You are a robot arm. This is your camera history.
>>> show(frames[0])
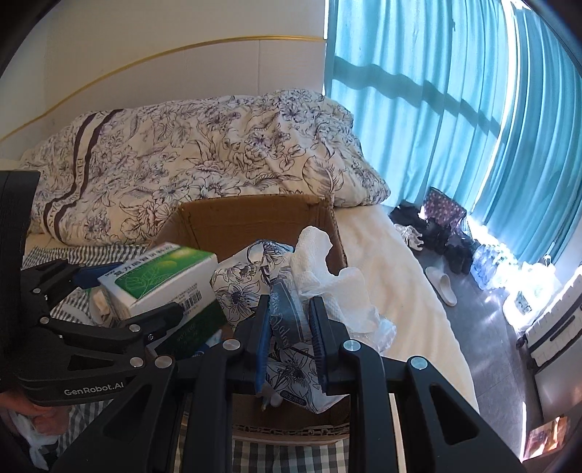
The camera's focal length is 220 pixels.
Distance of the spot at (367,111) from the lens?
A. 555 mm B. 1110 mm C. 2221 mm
B
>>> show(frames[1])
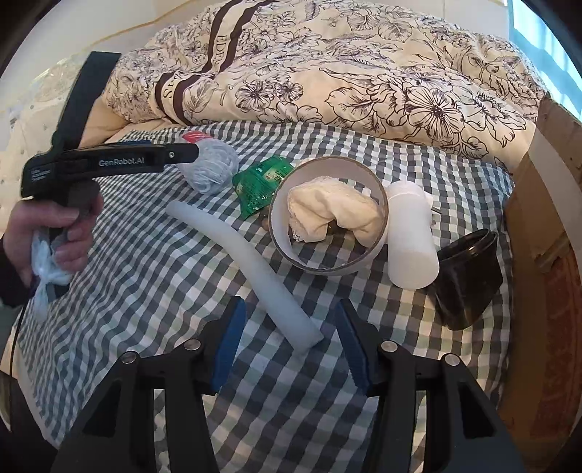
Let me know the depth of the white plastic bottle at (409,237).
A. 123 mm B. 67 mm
A
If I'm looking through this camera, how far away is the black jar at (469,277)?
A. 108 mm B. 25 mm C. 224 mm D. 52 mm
A
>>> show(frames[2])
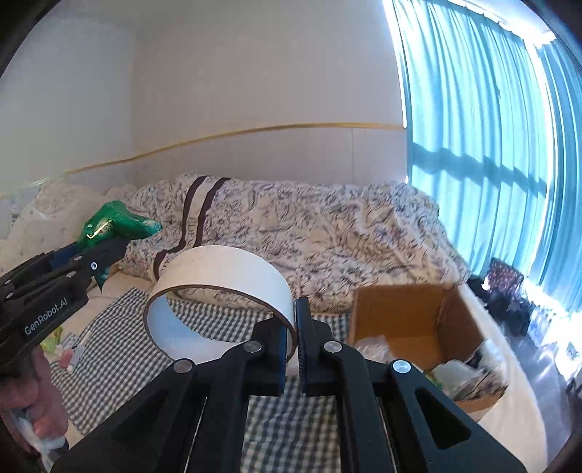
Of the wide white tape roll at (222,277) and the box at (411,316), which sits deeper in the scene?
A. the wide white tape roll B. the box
B
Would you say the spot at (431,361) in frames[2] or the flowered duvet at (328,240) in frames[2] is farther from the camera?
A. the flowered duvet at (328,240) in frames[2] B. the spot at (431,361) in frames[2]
A
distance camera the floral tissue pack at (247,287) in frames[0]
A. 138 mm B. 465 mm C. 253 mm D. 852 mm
A
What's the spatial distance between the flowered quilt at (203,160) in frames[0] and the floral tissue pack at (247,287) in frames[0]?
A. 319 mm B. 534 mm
B
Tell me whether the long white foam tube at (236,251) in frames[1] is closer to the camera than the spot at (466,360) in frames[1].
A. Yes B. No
B
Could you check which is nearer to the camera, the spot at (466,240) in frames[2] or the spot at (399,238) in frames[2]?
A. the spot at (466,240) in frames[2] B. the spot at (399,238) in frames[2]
B
